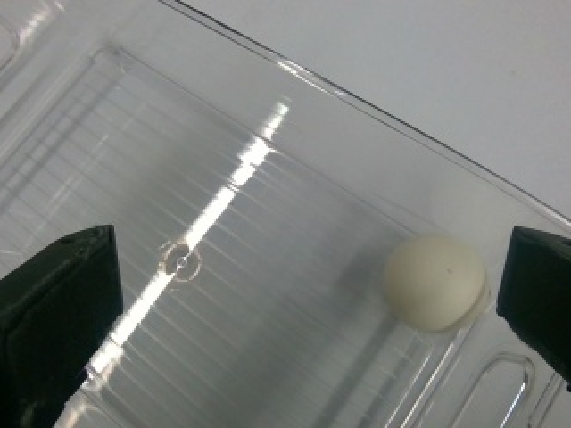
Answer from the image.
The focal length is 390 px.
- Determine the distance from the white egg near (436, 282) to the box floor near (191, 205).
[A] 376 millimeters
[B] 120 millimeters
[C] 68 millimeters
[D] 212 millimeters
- B
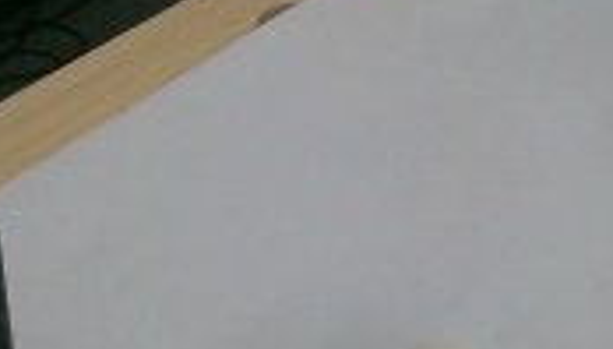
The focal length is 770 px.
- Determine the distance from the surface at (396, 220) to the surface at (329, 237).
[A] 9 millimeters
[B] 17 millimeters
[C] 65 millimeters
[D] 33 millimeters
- D
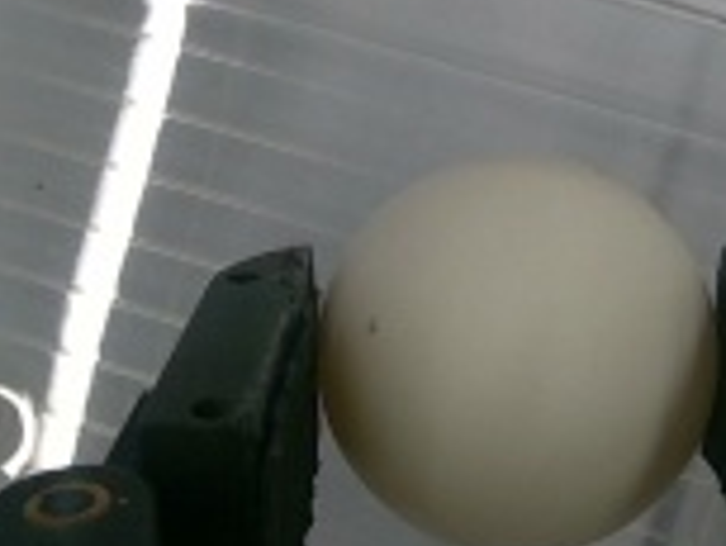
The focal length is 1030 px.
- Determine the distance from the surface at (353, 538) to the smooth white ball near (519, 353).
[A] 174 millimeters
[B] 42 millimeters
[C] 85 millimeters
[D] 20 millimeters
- C
